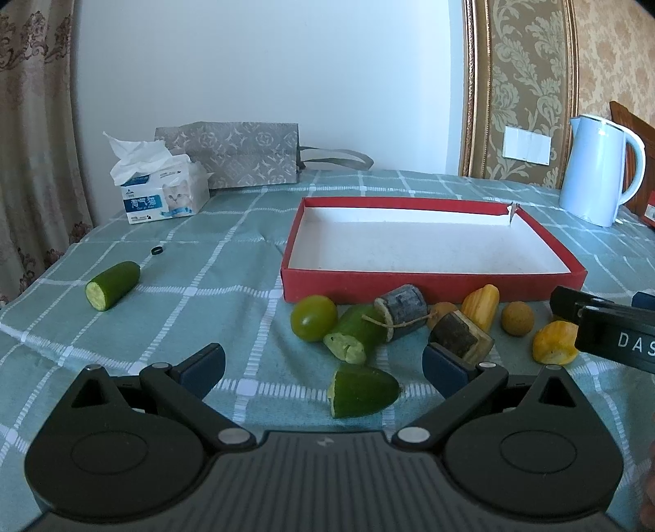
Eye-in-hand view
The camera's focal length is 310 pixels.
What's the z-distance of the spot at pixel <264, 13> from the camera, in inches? 24.2 in
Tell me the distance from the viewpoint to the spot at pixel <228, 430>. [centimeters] 6.2 cm
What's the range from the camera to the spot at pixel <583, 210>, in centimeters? 47.9 cm
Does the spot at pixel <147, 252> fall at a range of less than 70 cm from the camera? yep
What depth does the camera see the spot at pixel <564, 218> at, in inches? 18.7 in
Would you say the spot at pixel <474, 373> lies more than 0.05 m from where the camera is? yep
